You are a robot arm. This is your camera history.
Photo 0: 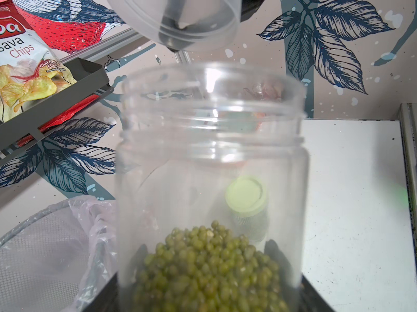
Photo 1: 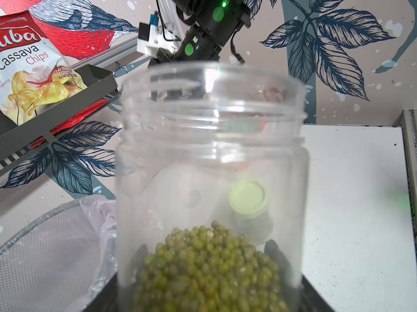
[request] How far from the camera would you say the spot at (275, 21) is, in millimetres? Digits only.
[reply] 551
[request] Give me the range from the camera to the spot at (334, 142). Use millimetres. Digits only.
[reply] 533
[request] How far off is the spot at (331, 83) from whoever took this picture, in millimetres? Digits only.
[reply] 583
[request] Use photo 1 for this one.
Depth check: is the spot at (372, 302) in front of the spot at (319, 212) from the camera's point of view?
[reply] yes
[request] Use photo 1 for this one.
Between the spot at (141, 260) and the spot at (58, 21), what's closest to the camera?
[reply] spot at (141, 260)
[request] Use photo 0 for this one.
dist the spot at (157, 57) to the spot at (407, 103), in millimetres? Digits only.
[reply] 835
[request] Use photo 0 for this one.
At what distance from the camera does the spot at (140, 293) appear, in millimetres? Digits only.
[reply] 77
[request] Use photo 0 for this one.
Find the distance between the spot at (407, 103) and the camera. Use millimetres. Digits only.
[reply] 518
